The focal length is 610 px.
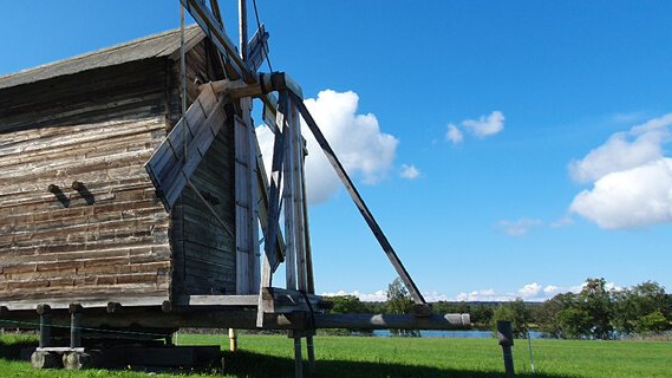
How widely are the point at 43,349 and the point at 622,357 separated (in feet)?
81.2

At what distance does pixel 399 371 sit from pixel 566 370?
234 inches

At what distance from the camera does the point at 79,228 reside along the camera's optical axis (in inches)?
516

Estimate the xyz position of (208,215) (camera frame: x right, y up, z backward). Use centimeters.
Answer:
(-312, -65, -1438)

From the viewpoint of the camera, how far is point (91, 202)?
13.1m

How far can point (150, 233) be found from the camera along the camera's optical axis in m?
12.7

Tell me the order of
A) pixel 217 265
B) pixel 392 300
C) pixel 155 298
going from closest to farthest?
pixel 155 298 < pixel 217 265 < pixel 392 300

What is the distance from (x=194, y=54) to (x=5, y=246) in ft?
21.9

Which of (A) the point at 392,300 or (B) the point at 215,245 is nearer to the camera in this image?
(B) the point at 215,245

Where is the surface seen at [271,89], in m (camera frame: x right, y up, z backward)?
(-1.51, 2.23, -13.44)

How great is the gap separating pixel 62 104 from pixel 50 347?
5791 mm

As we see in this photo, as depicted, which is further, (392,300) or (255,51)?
(392,300)

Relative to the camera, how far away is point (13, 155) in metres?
13.9

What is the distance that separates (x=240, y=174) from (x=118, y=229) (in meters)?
3.99

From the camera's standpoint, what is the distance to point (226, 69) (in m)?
15.2

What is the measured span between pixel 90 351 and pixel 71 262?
79.7 inches

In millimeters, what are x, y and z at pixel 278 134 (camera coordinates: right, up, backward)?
(-1355, 1222, -13461)

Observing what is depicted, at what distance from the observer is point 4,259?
13443mm

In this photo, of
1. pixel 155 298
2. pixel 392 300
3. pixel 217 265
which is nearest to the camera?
pixel 155 298

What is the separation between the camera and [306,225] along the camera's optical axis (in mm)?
13390

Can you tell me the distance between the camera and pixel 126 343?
1652 centimetres

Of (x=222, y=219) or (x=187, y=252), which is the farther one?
(x=222, y=219)

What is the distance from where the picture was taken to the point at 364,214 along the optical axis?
39.6ft
